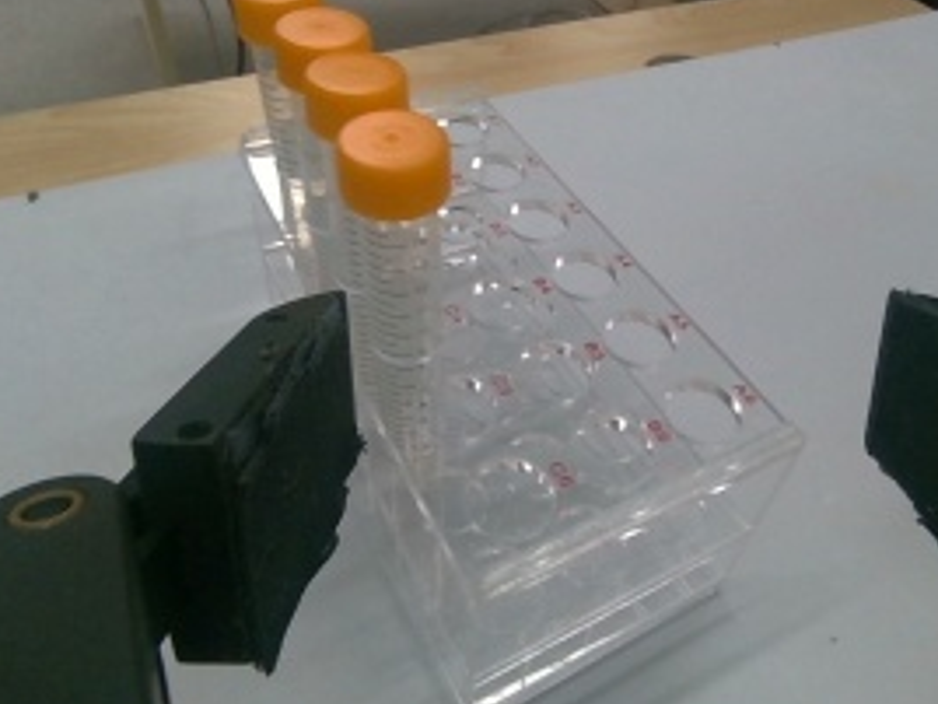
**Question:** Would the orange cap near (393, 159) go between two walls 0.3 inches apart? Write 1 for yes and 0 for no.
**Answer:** 0

